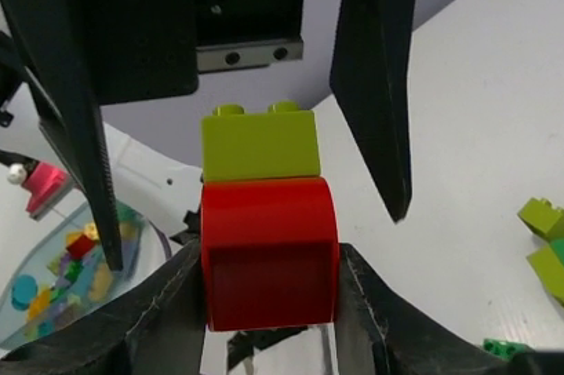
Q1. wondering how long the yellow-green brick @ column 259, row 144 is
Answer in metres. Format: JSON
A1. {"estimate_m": 0.030}

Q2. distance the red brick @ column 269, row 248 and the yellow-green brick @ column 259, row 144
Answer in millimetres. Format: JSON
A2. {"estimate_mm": 33}

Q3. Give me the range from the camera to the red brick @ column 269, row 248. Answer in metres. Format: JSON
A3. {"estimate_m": 0.126}

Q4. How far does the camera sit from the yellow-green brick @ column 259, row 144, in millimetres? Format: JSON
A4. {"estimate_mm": 145}

